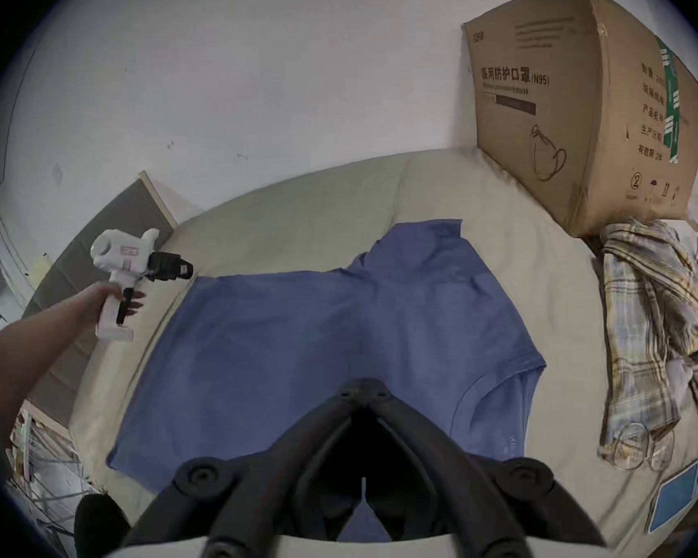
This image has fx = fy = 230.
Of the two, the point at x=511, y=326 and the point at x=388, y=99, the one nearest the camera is the point at x=511, y=326.
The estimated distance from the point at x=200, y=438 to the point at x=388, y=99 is 100.5 cm.
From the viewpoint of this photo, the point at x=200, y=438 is 23.2 cm away.
